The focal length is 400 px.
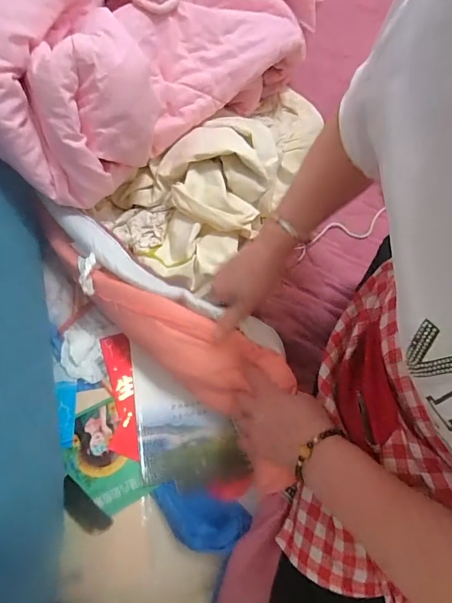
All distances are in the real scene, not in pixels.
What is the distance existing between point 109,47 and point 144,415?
1.484 feet

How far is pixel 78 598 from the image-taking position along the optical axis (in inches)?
17.78

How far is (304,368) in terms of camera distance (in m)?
0.556

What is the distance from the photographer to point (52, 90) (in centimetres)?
43.1

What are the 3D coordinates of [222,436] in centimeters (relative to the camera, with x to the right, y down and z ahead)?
(-0.5, 18.5, 54.3)

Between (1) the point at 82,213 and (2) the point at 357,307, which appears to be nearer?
(2) the point at 357,307

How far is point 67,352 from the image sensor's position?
1.913 feet

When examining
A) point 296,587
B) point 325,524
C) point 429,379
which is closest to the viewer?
point 429,379

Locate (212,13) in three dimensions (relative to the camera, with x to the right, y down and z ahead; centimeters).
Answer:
(-1.9, -40.8, 56.4)

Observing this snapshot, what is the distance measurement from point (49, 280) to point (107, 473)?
304mm

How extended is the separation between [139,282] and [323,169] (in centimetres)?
26.3

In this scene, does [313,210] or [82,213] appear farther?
[82,213]

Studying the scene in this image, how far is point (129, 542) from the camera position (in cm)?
49.7

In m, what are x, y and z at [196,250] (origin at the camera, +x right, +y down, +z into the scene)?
(-0.041, -0.071, 0.556)

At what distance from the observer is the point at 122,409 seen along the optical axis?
56.0 centimetres

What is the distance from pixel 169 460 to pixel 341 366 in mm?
263

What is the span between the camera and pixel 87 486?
50.8cm

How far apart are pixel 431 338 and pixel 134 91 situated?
0.417 meters

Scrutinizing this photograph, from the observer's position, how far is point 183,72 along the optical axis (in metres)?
0.570

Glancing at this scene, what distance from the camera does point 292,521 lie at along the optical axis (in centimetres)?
43.3

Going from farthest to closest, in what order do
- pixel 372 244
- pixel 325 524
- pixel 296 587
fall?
1. pixel 372 244
2. pixel 296 587
3. pixel 325 524

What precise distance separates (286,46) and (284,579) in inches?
28.90

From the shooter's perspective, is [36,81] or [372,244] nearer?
[36,81]
